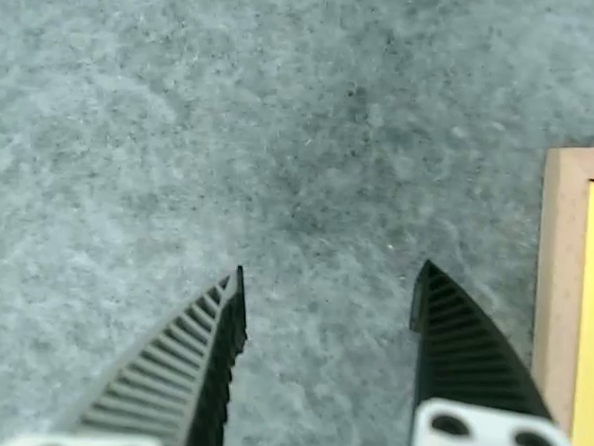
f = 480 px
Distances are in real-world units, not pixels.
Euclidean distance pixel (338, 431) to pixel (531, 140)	11.7cm
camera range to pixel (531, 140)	15.7cm
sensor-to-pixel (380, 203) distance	15.7cm
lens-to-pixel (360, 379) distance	16.3cm
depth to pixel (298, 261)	15.8cm
